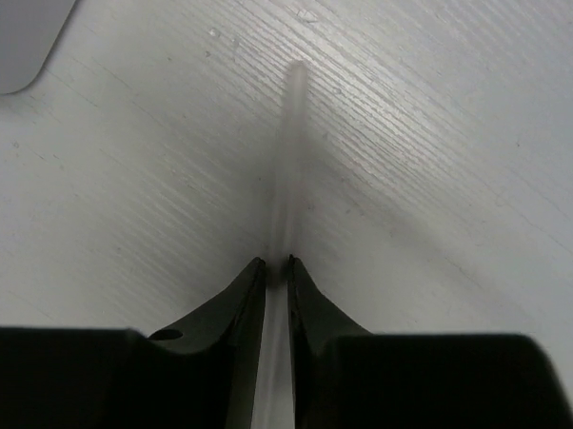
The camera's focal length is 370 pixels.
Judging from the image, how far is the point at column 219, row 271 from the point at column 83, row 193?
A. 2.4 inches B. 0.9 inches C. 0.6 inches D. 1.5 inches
A
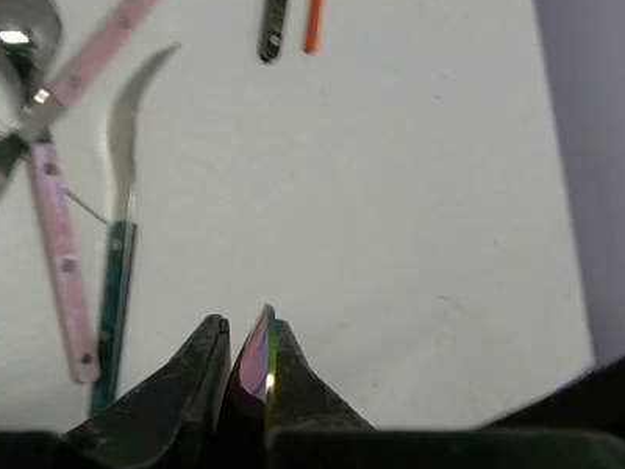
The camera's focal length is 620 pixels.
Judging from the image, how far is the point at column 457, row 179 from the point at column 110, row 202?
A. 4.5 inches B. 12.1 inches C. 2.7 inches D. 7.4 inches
B
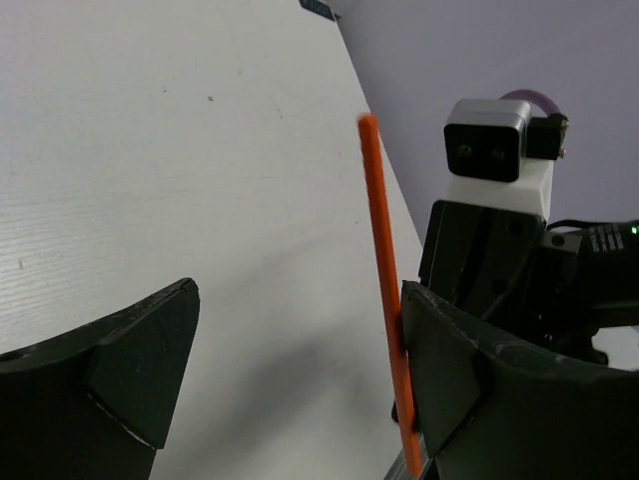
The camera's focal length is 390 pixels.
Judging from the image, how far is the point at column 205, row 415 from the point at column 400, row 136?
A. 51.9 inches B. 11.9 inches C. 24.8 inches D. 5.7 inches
C
